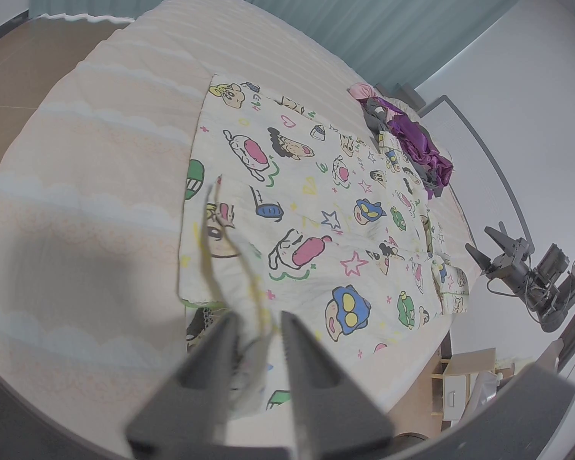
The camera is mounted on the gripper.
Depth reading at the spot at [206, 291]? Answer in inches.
3.8 in.
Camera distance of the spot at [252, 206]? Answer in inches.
4.9 in.
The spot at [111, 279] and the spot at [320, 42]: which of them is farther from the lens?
The spot at [320, 42].
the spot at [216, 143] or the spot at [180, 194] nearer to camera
The spot at [180, 194].
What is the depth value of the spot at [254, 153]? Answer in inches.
6.7 in.
